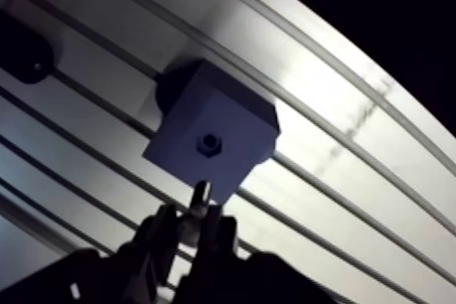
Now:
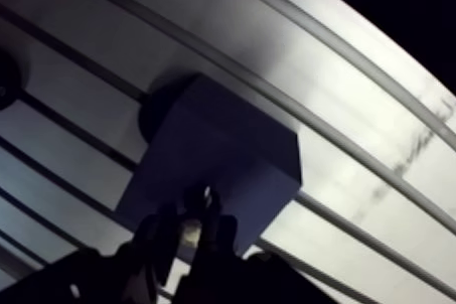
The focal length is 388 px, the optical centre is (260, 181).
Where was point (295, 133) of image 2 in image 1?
[273, 105]
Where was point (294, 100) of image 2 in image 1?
[272, 80]
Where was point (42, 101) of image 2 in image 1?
[72, 77]
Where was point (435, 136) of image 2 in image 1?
[377, 107]
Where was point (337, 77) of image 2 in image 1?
[303, 62]
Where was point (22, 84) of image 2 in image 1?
[54, 62]
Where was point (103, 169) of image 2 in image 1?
[119, 133]
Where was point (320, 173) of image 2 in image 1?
[290, 135]
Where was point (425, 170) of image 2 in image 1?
[371, 134]
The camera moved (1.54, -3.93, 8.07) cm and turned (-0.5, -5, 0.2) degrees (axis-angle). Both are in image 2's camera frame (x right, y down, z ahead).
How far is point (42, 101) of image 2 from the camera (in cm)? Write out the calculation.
Match in image 1: (72, 77)
Lens distortion: too large to triangulate
Depth by eye ≈ 24.8 cm
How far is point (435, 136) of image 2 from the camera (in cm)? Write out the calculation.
Match in image 1: (377, 107)
Lens distortion: too large to triangulate
Depth by eye ≈ 24.6 cm
